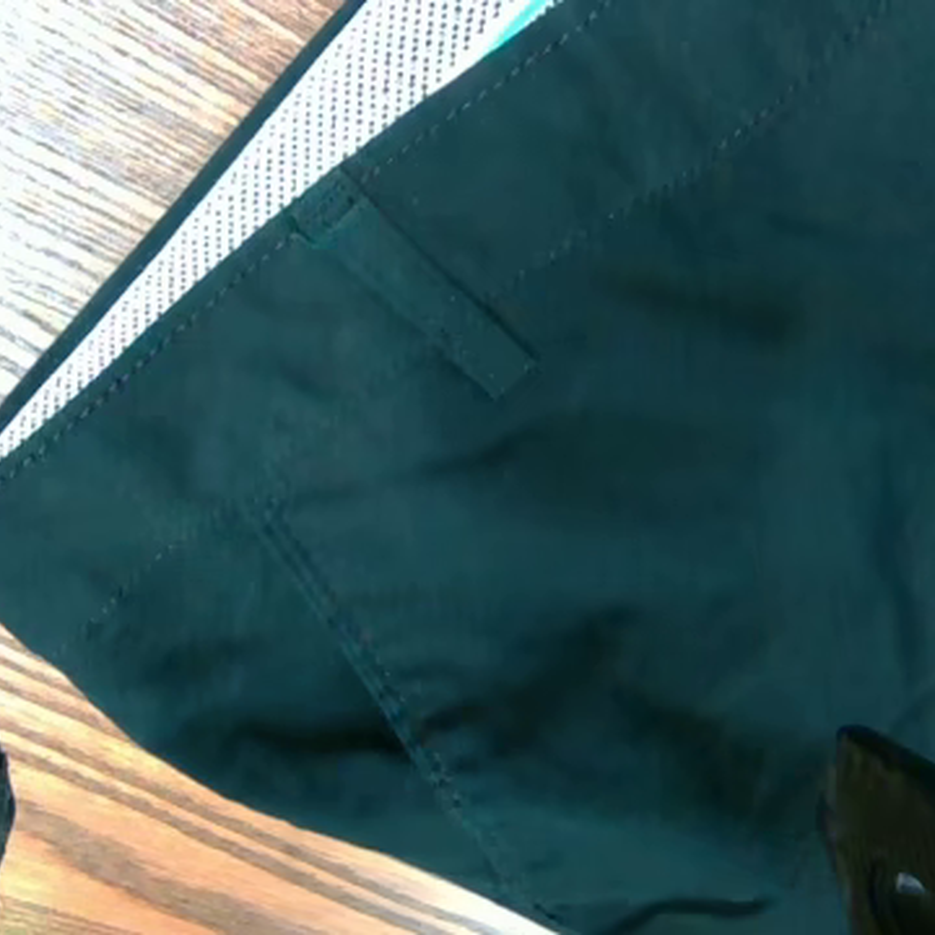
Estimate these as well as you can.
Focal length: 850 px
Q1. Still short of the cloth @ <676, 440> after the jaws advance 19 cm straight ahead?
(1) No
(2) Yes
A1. 1

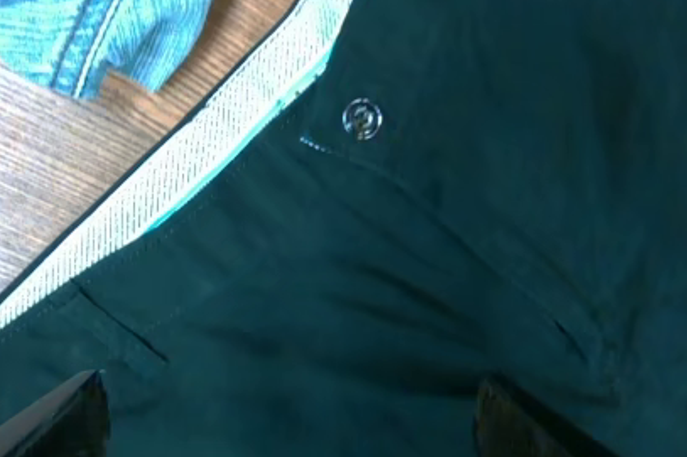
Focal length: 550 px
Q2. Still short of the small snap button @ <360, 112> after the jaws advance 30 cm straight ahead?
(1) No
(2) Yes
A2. 1

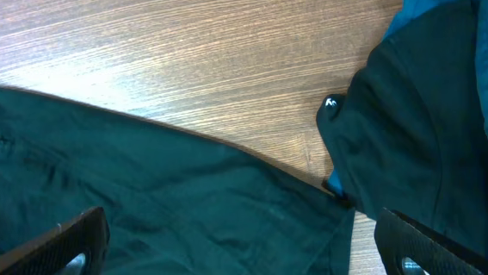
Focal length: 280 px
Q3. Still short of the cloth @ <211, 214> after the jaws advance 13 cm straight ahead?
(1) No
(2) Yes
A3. 2

